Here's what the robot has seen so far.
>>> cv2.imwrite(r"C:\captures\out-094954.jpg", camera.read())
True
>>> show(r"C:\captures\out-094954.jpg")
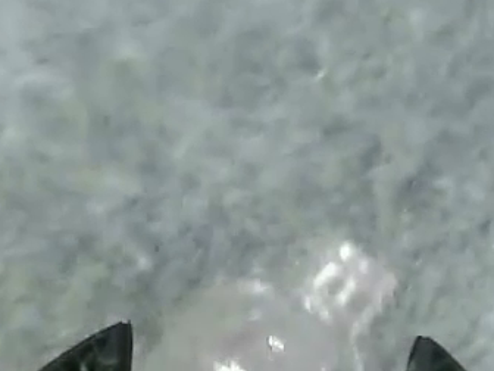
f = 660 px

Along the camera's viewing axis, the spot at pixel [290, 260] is 15 centimetres out.
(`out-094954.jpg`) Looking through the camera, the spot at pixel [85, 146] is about 13 centimetres away.
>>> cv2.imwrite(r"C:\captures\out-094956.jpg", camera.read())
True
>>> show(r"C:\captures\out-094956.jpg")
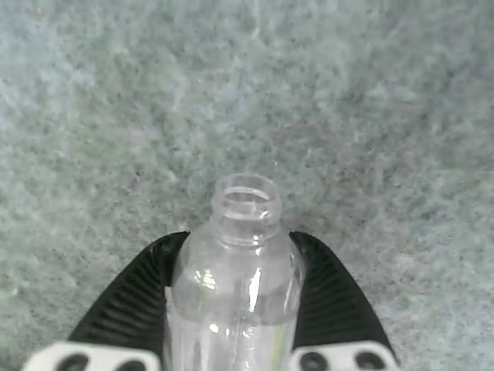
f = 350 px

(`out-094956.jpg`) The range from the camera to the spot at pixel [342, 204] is 13 centimetres.
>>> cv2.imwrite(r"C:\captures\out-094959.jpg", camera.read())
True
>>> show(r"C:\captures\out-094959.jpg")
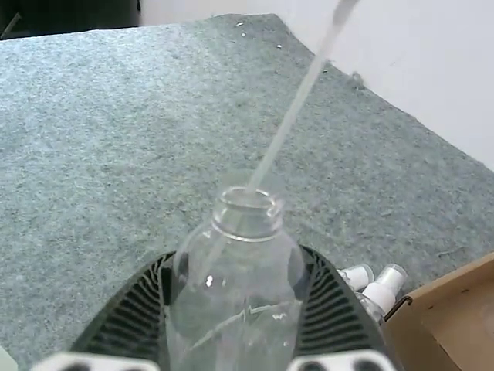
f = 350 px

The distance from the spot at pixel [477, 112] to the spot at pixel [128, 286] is 46 centimetres.
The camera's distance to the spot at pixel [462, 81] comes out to 43 centimetres.
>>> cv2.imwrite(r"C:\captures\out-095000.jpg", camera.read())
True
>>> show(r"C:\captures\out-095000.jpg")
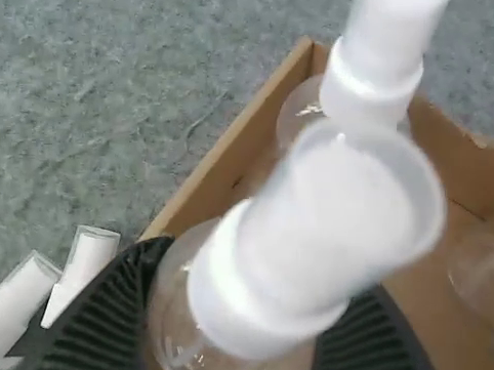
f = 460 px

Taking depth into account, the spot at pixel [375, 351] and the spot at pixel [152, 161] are 19 centimetres apart.
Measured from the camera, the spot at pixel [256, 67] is 29 centimetres away.
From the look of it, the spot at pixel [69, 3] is 30 centimetres from the camera.
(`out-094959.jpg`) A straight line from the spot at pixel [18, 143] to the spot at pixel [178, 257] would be 28 centimetres long.
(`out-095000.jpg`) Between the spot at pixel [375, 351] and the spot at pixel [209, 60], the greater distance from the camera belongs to the spot at pixel [209, 60].
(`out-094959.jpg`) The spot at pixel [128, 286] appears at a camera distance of 10 centimetres.
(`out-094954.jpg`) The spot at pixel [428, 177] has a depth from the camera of 16 centimetres.
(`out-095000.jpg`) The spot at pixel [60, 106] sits 27 centimetres from the camera.
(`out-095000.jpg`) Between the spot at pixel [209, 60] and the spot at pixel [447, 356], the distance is 21 centimetres.
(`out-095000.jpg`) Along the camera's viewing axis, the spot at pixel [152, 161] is 26 centimetres out.
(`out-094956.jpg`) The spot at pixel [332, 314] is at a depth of 9 centimetres.
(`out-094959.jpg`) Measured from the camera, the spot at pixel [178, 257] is 11 centimetres away.
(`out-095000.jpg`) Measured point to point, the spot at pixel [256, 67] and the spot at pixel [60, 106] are 12 centimetres apart.
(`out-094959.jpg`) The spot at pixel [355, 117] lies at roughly 41 centimetres from the camera.
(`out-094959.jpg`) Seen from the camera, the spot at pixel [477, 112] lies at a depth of 42 centimetres.
